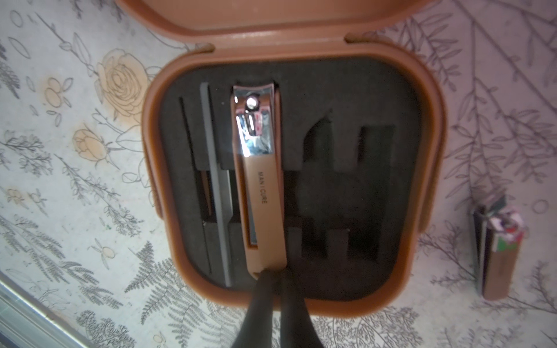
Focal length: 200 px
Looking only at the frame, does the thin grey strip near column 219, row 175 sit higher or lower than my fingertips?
The thin grey strip near column 219, row 175 is higher in the frame.
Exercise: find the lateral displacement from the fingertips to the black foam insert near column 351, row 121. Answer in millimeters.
About 27 mm right, I think.
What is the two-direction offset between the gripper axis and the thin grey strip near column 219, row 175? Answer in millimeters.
It's 24 mm left and 49 mm up in the gripper's frame.
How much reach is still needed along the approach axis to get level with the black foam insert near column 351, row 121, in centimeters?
About 0.9 cm, forward only.
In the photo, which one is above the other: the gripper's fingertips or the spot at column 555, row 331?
The gripper's fingertips appear above the spot at column 555, row 331 in the photo.
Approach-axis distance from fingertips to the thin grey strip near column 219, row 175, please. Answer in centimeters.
1.1 cm forward.
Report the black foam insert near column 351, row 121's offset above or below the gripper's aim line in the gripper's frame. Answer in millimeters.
Move the gripper 71 mm up.
